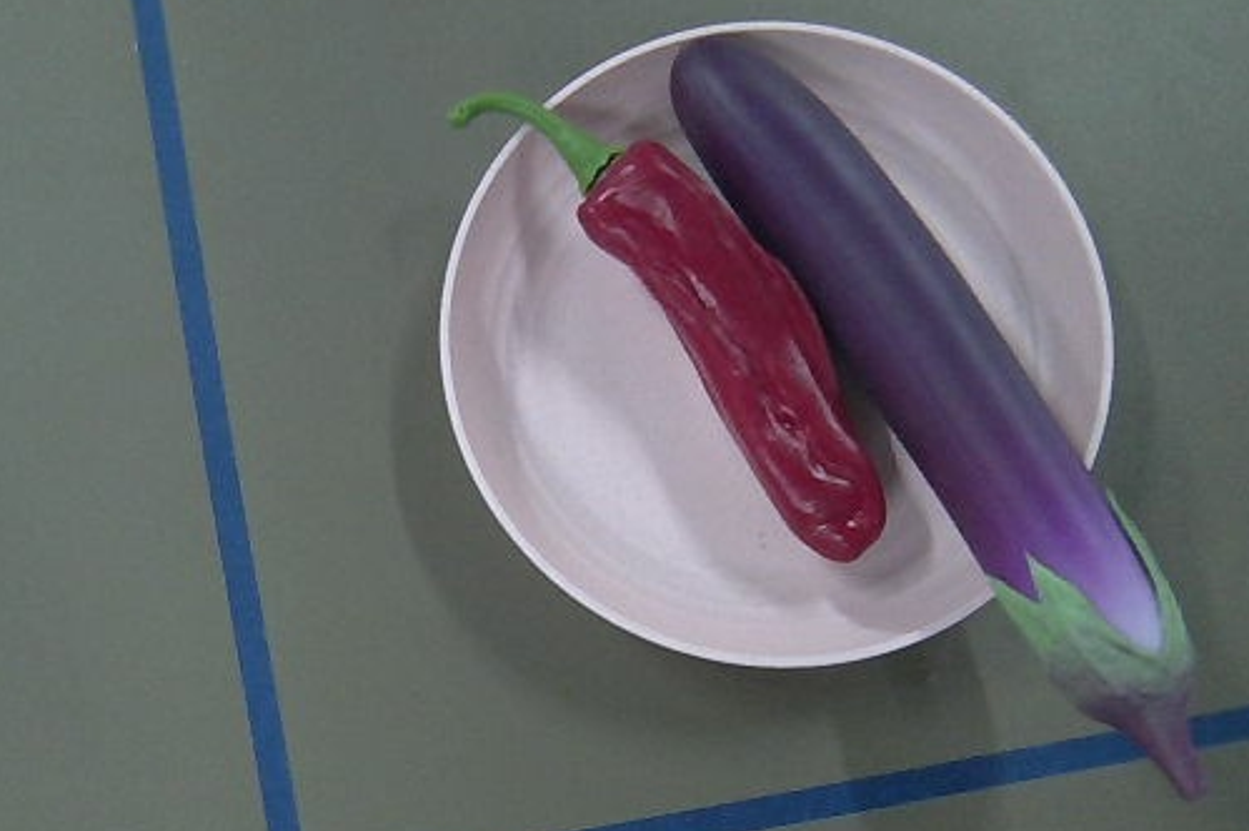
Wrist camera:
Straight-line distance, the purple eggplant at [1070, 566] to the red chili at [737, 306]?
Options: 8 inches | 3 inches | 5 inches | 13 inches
5 inches
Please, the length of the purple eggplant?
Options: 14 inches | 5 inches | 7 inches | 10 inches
10 inches
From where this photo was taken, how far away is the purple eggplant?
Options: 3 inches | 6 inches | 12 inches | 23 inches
12 inches
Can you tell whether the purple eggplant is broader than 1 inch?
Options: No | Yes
Yes
